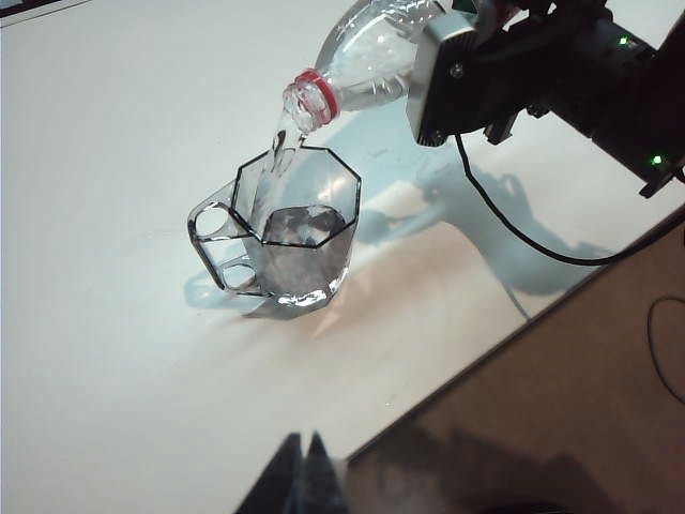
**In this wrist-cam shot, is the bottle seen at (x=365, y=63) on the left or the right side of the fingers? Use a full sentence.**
To center on the bottle seen at (x=365, y=63), the arm must translate right.

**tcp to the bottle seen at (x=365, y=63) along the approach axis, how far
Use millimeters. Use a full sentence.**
Counting only the direction the gripper points, the bottle seen at (x=365, y=63) is ahead of the jaw tips by 224 mm.

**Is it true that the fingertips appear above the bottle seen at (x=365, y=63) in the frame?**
No.

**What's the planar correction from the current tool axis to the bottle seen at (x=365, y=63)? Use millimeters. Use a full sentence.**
To center the bottle seen at (x=365, y=63) on the tool axis, the gripper moves 15 mm to the right and 43 mm up.

